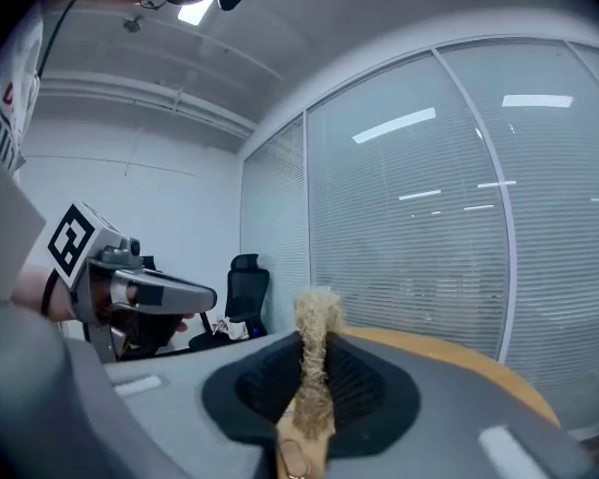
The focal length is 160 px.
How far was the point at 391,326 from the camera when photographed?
0.710 m

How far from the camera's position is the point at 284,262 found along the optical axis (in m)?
1.372

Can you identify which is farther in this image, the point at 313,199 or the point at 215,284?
the point at 215,284

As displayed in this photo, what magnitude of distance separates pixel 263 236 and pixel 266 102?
1.794 meters

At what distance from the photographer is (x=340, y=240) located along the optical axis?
0.991m

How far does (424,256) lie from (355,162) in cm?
68.9

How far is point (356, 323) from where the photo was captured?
0.862 metres

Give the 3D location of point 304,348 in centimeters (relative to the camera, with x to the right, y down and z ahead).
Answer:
(0.2, 6.9, 9.2)

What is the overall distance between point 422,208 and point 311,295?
32.23 inches

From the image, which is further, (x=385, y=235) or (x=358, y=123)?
(x=358, y=123)

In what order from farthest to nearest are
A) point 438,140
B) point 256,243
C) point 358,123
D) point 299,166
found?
point 256,243, point 299,166, point 358,123, point 438,140

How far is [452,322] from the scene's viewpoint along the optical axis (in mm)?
503

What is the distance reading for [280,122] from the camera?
5.118 ft

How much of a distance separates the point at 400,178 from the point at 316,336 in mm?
915

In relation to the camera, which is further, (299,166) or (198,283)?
(198,283)

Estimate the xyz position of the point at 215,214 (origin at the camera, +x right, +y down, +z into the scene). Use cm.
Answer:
(-104.0, -31.6, 195.2)

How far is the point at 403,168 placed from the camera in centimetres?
73.6

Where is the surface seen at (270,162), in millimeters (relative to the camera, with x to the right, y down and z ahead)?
(-314, -804, 1643)

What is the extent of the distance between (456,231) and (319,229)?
80.1 cm

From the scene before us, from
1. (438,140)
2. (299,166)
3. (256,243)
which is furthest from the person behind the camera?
(256,243)

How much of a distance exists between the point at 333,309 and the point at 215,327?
162.2 centimetres

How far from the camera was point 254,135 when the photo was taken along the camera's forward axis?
6.425ft

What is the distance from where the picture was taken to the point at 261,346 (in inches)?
3.09
